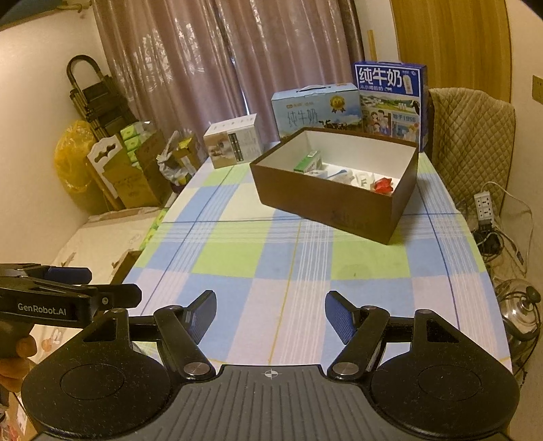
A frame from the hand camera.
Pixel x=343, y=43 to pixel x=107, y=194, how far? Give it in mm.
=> 1668
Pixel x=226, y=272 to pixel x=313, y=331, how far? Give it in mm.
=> 215
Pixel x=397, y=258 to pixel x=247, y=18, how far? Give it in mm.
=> 1553
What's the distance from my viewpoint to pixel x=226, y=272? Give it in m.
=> 0.501
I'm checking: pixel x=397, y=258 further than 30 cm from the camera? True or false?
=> true
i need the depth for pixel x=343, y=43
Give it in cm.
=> 109.8
